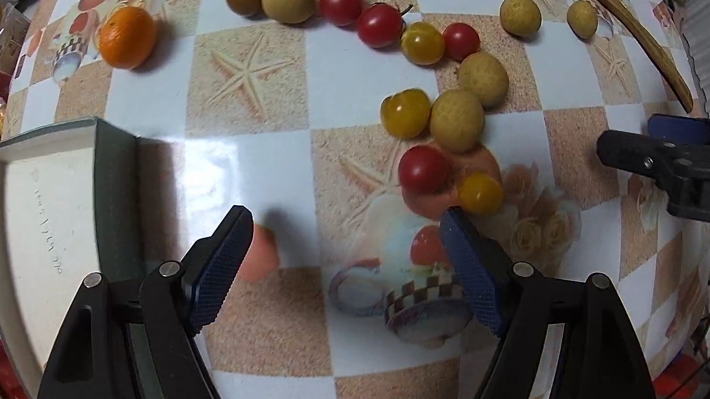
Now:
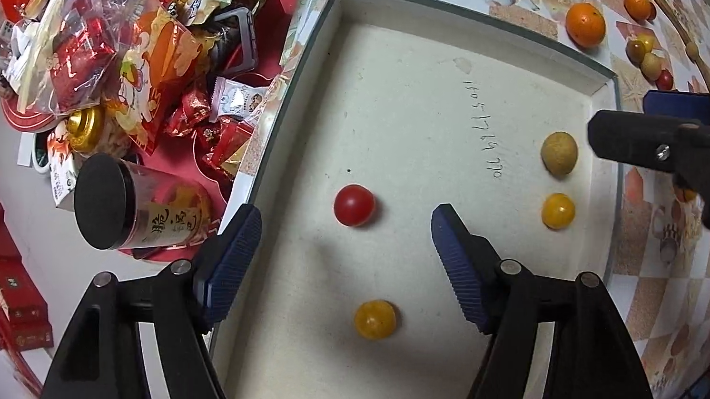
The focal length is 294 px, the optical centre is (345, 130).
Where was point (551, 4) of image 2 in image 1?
hidden
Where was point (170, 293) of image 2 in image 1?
on the gripper
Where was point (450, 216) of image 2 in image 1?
on the gripper
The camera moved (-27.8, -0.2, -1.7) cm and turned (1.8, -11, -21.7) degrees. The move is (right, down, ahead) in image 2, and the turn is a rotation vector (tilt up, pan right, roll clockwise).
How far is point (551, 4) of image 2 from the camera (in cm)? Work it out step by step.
Match in image 1: hidden, so can't triangulate
Estimated depth ≈ 19.7 cm
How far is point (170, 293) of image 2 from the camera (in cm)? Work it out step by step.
Match in image 1: it moves with the camera, so can't triangulate
Estimated depth ≈ 5.7 cm
